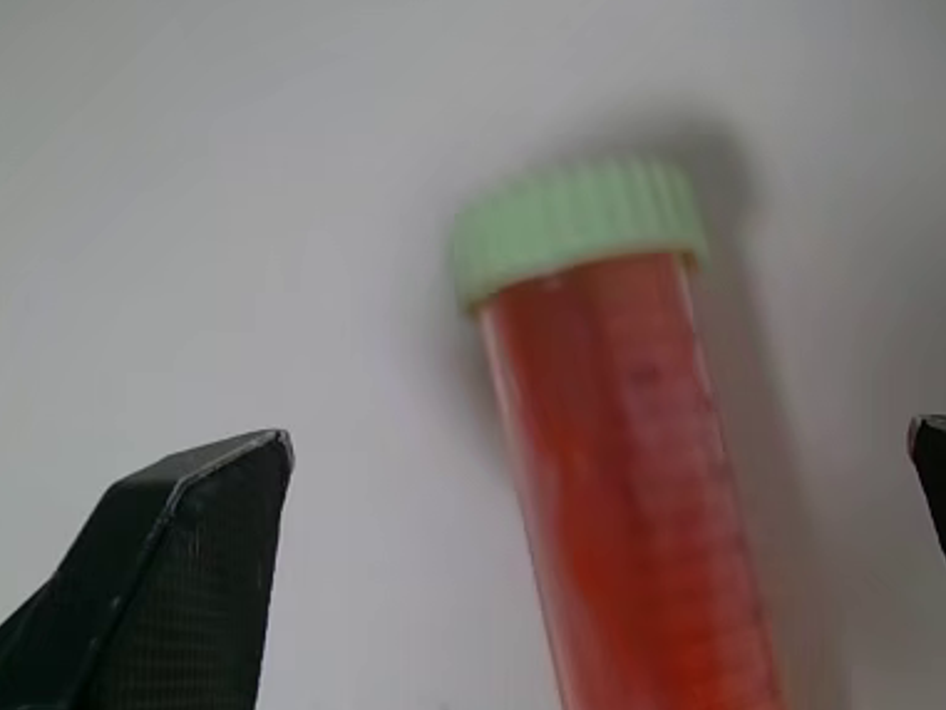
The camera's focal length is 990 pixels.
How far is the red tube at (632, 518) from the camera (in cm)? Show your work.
Real span ~ 2.6 cm
Edges: (527, 539), (737, 498)
Apparent span = sqrt((737 - 527)**2 + (539 - 498)**2) = 214 px
Depth = focal length * real span / apparent span = 990 * 2.6 / 214 = 12.0 cm
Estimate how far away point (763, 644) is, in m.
0.119
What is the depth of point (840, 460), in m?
0.132
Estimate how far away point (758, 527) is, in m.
0.132
